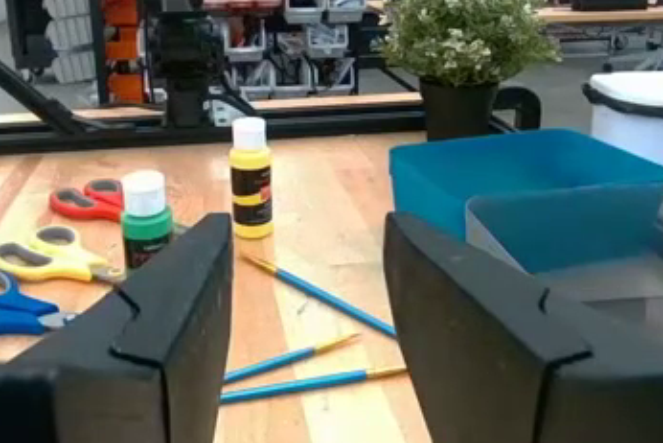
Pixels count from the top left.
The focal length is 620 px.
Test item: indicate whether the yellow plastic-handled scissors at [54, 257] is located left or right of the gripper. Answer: Left
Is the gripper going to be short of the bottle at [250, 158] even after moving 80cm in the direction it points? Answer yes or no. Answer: No
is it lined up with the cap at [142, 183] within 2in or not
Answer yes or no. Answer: No
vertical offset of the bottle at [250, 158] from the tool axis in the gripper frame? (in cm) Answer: 14.2cm down
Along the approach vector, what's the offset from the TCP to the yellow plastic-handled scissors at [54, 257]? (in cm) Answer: Approximately 32.6cm
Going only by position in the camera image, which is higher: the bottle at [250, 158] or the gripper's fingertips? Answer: The bottle at [250, 158]
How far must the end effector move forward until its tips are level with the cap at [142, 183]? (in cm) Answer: Approximately 26.1cm
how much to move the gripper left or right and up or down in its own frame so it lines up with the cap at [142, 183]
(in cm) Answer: 7.7cm left / 11.3cm down
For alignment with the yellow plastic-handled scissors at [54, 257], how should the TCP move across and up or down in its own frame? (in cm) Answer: 16.3cm left / 20.8cm down
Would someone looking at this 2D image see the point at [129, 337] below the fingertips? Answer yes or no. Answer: Yes
